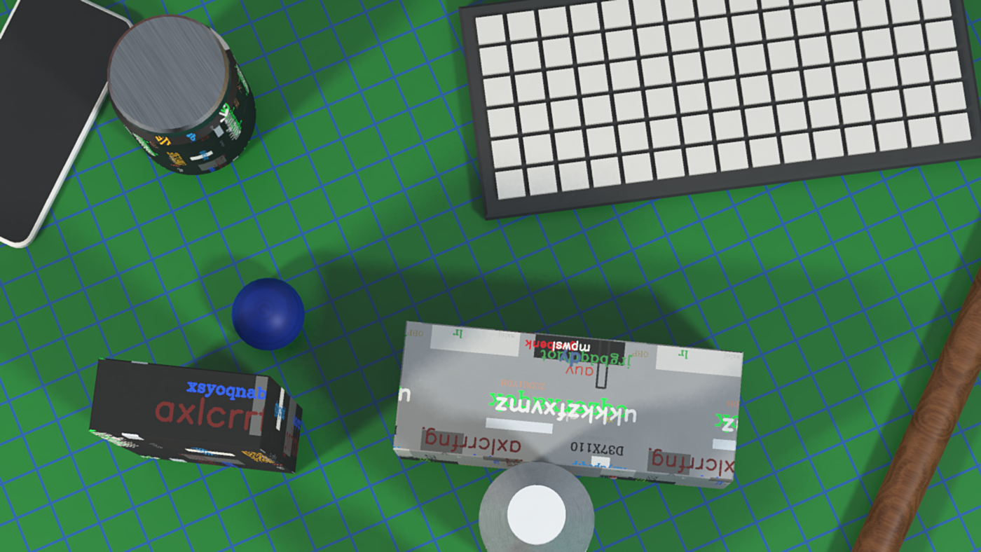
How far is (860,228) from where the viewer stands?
1449mm

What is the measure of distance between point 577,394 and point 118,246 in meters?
0.299

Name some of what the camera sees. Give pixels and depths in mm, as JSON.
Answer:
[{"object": "ball", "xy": [268, 314], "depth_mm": 1405}, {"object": "jar", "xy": [181, 94], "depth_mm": 1352}]

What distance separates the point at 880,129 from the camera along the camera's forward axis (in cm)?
144.1

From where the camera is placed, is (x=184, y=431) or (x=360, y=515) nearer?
(x=184, y=431)

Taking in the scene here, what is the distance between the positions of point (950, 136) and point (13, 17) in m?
0.567

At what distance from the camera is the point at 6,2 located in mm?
1480

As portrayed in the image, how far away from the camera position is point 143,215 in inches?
57.44

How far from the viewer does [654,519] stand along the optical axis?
4.678ft

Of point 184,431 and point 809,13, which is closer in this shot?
point 184,431

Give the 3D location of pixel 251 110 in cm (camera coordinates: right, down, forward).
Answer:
(-14.1, -9.8, 144.0)

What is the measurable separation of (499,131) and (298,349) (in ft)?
0.580

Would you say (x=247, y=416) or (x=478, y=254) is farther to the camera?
(x=478, y=254)

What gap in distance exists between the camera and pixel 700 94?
144.6 centimetres

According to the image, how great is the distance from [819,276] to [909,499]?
14.4 cm

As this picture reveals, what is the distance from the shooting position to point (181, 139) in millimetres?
1366

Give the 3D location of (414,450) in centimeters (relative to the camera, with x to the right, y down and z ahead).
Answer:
(-4.3, 9.8, 136.1)

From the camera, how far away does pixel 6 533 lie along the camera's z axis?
143.2 cm
